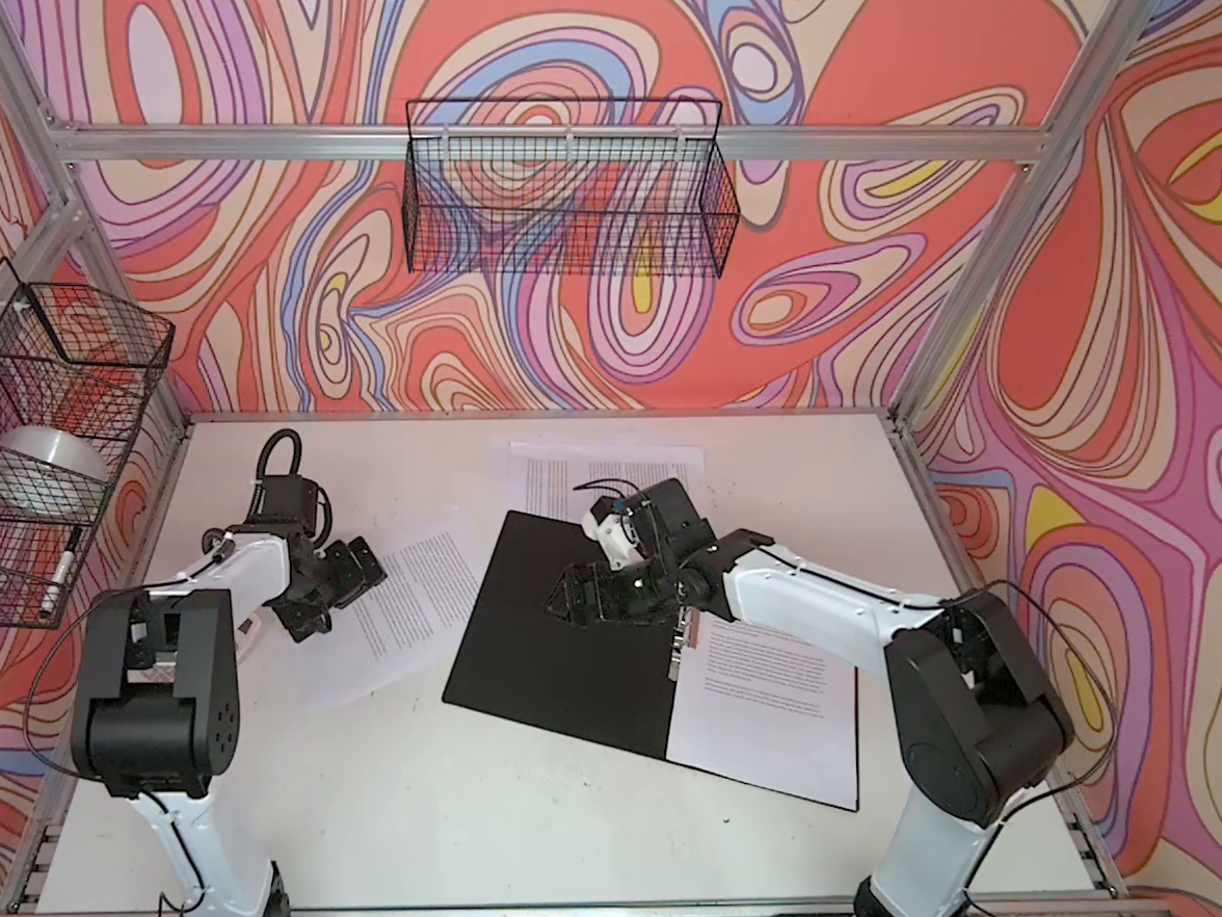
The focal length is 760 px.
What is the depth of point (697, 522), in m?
0.76
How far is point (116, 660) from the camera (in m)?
0.51
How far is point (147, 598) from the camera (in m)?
0.54
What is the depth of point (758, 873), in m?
0.83
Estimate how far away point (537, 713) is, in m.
0.91
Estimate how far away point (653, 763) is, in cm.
87.6
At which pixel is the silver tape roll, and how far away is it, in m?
(57, 471), 0.708 m
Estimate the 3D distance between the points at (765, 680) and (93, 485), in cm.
78.6
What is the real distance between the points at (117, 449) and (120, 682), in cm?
33.5
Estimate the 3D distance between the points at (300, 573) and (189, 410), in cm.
63.2
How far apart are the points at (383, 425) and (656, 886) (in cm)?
79.9
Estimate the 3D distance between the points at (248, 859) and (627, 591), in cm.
43.5
